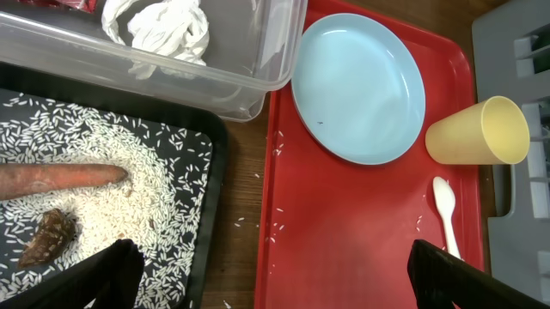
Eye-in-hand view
> Would you say the white spoon seen at (x=445, y=201) or the light-blue plate seen at (x=357, y=86) is closer to the gripper's fingertips?
The light-blue plate
> Is the gripper to the right or left of the yellow cup seen at (x=479, y=136) in the image?
Left
> The location of the light-blue plate seen at (x=357, y=86): how do I move the red tray seen at (x=352, y=205) there, using the camera's left/right, up/down and forward/back? Roughly is fine.
Right 1 cm; up 14 cm; forward 2 cm
> Given the red tray seen at (x=352, y=205), is the yellow cup seen at (x=479, y=136) down or up from it in the picture?
Up
